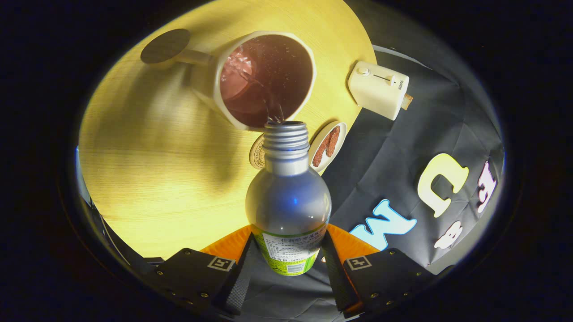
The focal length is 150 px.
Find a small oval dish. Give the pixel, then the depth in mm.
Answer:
[327,145], 452 mm

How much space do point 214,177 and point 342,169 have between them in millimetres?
625

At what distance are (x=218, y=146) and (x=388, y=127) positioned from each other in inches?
28.48

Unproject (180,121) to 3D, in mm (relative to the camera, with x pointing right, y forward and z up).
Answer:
(-133, 133, 63)

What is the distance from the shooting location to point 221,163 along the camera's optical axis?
217 millimetres

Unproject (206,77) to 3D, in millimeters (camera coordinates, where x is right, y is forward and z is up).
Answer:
(-51, 62, 63)

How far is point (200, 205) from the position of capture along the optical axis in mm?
225

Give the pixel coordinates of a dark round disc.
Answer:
[164,45]

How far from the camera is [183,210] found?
0.199 meters

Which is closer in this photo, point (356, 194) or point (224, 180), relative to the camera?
point (224, 180)

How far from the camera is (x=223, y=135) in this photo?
192mm

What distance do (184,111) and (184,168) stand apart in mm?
93

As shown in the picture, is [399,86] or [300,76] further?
[399,86]

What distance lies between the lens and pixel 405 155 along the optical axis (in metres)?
0.542

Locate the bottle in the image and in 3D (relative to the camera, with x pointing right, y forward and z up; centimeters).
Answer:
(288, 201), at (-0.1, 8.2, -2.3)

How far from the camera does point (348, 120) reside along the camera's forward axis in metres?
0.519

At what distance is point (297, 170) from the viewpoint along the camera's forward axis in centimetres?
8.7

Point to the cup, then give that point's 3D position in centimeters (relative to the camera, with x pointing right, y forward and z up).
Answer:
[264,78], at (-2.8, 13.2, 11.1)

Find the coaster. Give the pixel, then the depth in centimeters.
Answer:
(256, 152), 25.5 centimeters

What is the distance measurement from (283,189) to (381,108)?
475 millimetres

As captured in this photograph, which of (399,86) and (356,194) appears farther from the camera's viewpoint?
(356,194)

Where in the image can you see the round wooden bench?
(148, 179)

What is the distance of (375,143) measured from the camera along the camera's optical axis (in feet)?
2.026
